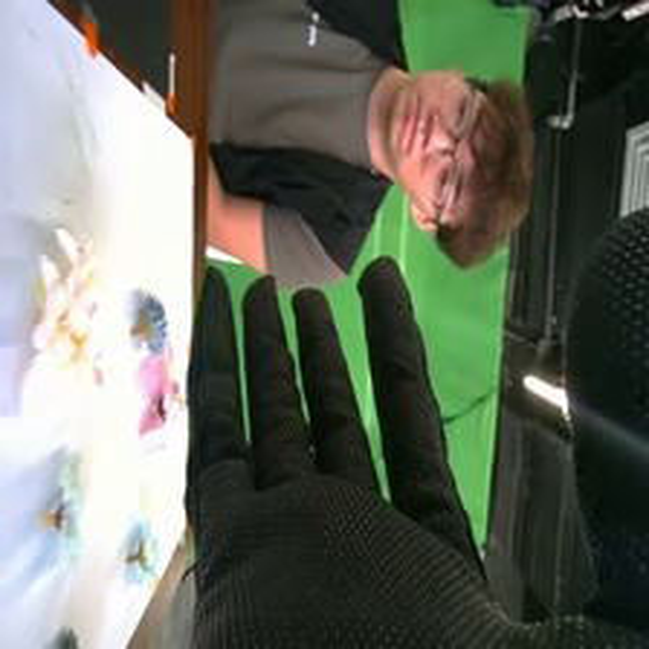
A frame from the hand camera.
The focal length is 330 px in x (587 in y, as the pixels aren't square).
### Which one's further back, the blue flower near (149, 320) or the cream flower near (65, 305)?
The blue flower is farther.

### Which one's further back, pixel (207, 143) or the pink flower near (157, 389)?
Pixel (207, 143) is farther.

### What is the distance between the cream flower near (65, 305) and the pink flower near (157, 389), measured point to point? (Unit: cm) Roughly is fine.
I get 13 cm.

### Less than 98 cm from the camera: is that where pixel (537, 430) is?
no

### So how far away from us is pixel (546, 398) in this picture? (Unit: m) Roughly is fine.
2.29 m from the camera.

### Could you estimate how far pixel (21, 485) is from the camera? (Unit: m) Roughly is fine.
Roughly 0.19 m.

